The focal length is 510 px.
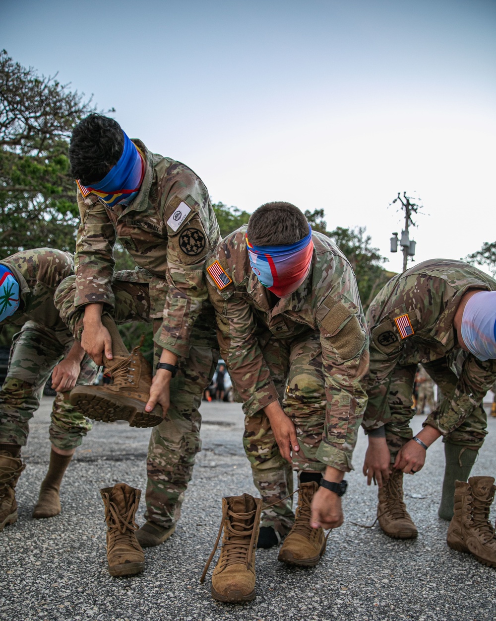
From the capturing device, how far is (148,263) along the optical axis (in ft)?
9.09

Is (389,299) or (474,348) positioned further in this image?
(389,299)

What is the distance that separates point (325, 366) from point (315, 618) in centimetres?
98

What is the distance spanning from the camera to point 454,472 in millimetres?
2986

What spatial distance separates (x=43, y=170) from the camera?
434 inches

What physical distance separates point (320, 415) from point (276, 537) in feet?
2.21

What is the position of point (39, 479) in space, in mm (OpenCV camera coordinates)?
(-1498, 1209, 3678)

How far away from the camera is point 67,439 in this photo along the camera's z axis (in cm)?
296

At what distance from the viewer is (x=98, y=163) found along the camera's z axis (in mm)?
2244

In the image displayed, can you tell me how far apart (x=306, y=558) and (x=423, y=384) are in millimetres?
16544

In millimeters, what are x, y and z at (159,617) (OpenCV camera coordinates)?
(-291, 1016, 1695)

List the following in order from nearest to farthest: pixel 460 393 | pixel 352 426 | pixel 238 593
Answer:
pixel 238 593 → pixel 352 426 → pixel 460 393

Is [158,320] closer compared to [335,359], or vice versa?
[335,359]

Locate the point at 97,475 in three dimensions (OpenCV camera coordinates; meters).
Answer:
(-1.15, 1.27, 3.94)

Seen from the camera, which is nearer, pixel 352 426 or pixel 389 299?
pixel 352 426

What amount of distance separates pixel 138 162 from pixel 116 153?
0.51 ft

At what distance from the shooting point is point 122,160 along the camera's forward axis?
2.33m

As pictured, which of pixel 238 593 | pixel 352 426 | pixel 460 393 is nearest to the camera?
pixel 238 593

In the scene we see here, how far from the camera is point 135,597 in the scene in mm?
1845

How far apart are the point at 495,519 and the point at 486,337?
1.32 metres

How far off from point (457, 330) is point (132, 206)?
67.0 inches

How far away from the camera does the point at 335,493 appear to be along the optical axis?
203 cm

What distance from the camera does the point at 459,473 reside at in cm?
298
